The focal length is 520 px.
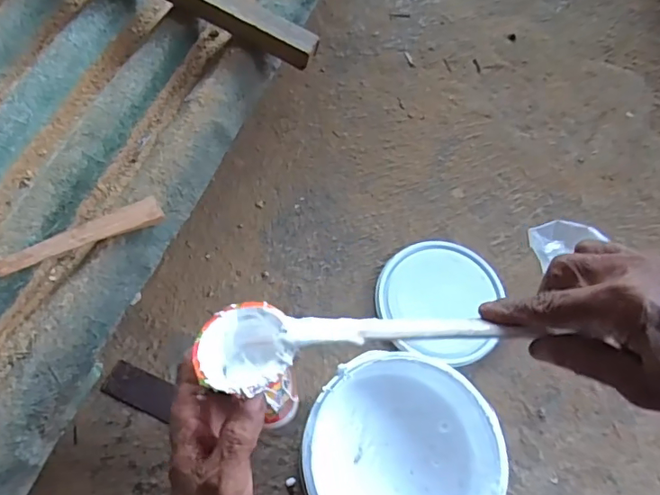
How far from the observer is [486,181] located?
80.4 centimetres

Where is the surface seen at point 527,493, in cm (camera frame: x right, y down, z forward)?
(24.0, 30.1, 64.3)

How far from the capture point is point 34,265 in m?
0.494

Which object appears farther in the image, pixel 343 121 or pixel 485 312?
pixel 343 121

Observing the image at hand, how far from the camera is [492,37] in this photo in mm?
903

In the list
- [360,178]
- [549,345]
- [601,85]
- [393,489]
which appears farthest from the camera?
[601,85]

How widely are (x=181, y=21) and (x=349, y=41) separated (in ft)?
1.144

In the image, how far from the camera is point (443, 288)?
2.324 feet

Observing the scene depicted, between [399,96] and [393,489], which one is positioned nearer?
[393,489]

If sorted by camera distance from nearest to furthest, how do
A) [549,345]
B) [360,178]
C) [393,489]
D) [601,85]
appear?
[549,345]
[393,489]
[360,178]
[601,85]

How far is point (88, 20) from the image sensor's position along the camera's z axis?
23.34 inches

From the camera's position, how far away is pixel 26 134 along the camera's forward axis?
0.540 meters

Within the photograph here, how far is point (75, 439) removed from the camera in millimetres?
607

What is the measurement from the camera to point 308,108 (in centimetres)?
83.3

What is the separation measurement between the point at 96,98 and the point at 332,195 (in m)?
0.352

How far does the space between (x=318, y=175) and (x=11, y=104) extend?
41.4cm

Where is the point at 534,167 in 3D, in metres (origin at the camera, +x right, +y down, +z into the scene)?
(0.317, -0.124, 0.819)

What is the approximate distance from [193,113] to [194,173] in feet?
0.228

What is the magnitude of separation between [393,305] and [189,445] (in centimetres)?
40.7

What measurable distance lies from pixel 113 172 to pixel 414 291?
0.410m

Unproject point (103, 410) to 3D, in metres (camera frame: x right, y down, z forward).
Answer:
(-0.283, 0.203, 0.630)

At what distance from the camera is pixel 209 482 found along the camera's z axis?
0.323 metres

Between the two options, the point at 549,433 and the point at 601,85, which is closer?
the point at 549,433
